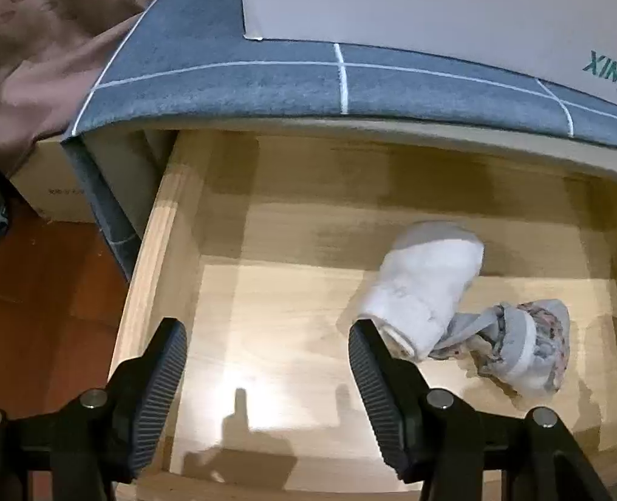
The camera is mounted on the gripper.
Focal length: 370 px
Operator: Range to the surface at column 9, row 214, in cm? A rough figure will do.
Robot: The surface at column 9, row 214 sits about 63 cm away.
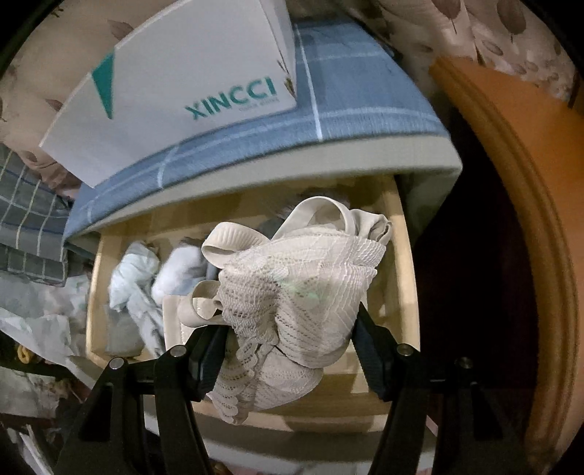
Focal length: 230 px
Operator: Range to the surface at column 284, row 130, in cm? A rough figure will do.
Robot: The surface at column 284, row 130 sits about 13 cm away.
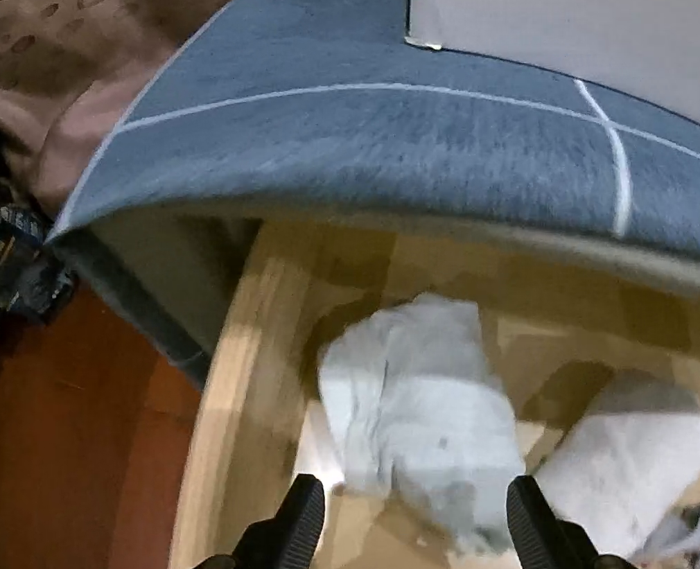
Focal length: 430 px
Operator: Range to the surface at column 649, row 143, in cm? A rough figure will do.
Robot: The surface at column 649, row 143 sits about 8 cm away.
